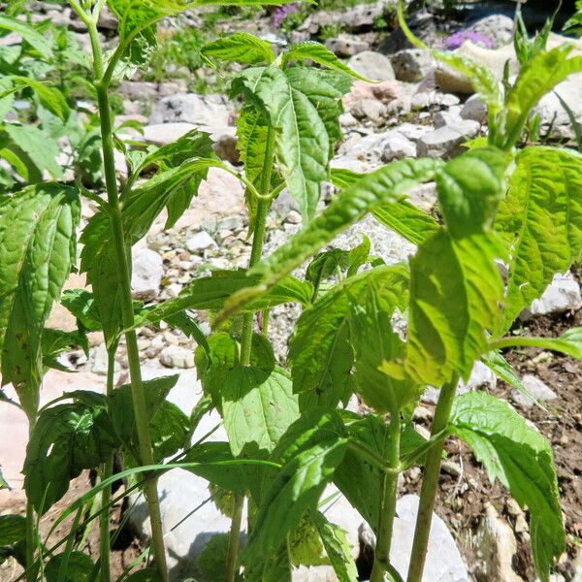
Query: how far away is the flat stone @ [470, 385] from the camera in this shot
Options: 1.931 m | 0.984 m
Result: 0.984 m
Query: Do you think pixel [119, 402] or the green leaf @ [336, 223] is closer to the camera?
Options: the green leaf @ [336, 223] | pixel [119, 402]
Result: the green leaf @ [336, 223]
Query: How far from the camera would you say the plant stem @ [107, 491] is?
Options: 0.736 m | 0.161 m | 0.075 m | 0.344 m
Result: 0.736 m
